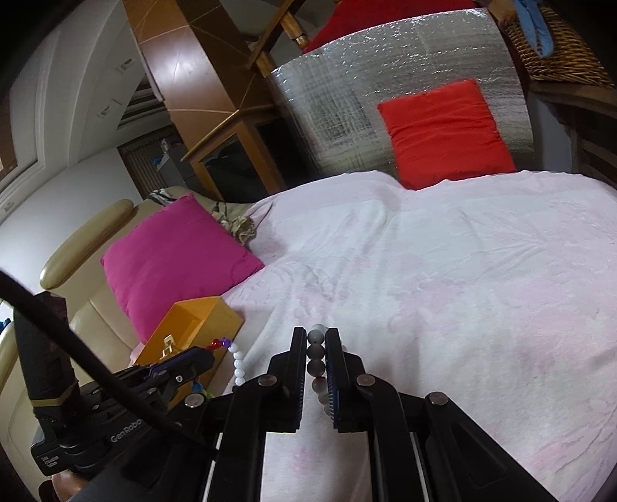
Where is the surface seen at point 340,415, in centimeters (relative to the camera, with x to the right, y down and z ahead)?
(0.9, 4.7, 6.8)

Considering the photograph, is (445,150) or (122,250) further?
(445,150)

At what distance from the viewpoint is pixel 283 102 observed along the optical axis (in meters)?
0.82

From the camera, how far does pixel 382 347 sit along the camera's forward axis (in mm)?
239

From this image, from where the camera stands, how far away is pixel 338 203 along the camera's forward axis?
55.3cm

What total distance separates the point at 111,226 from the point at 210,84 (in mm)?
671

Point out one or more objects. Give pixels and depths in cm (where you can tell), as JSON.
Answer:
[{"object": "white bead bracelet", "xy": [316, 353]}, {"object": "box", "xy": [207, 320], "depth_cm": 32.5}]

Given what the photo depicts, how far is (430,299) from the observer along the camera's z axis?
0.824ft

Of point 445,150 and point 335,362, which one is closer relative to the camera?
point 335,362

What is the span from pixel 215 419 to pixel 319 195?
1.986ft

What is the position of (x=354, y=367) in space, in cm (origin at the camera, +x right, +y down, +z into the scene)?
(1.7, 3.9, 9.1)

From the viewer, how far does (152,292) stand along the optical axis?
455 millimetres

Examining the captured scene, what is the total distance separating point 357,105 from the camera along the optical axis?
738 millimetres

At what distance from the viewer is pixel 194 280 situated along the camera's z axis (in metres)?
0.50

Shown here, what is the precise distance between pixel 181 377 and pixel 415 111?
0.89 meters

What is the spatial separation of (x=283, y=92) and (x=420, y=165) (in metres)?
0.64

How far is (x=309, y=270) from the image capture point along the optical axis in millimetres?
431

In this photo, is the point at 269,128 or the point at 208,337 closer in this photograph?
the point at 208,337
